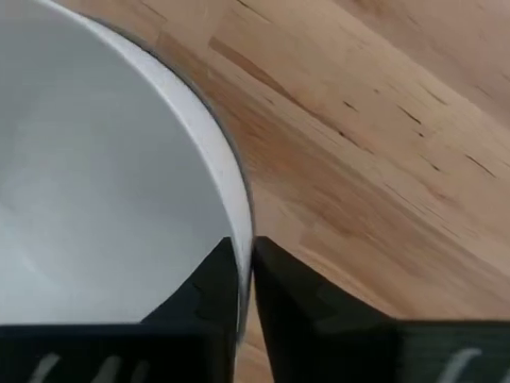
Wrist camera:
Input: How far would the fingers have to move in a straight line to touch the white bowl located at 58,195?
Output: 8.4 cm
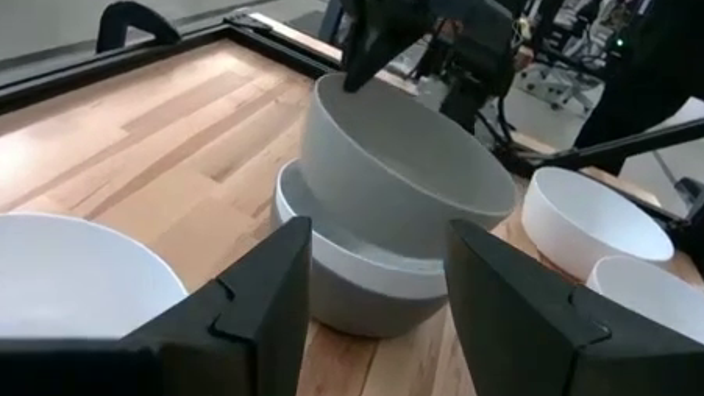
Input: How far would the fingers have to move in a straight line to touch the grey bowl located at 376,290?
Output: 21.6 cm
